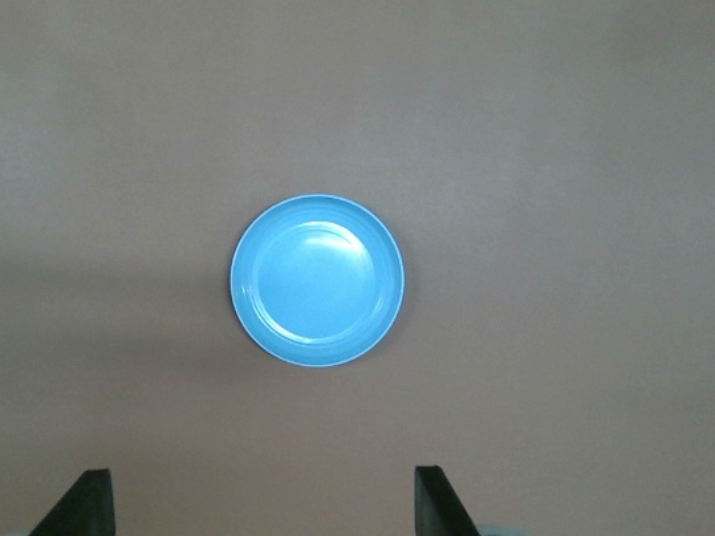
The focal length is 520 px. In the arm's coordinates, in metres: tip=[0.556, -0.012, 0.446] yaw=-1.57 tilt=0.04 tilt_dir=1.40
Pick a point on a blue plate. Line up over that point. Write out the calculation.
Blue plate: at (317, 272)
Going straight down, the gripper lands at: (301, 297)
Error right in the picture ~ 0.020 m
Error up in the picture ~ 0.029 m
Picture right, in the arm's axes = (cos(yaw), sin(yaw)) = (cos(-1.57), sin(-1.57)) = (0.001, -1.000)
Picture up, in the arm's axes = (-sin(yaw), cos(yaw)) = (1.000, 0.001)
Move = error right * picture right + error up * picture up = 0.020 * (0.001, -1.000) + 0.029 * (1.000, 0.001) = (0.029, -0.020) m
New position = tip + move = (0.556, -0.012) + (0.029, -0.020) = (0.585, -0.032) m
Length of the move = sqrt(0.029**2 + (-0.020)**2) = 0.035 m
Lined up before moving (within 0.02 m)? 0.035 >= 0.02, so no
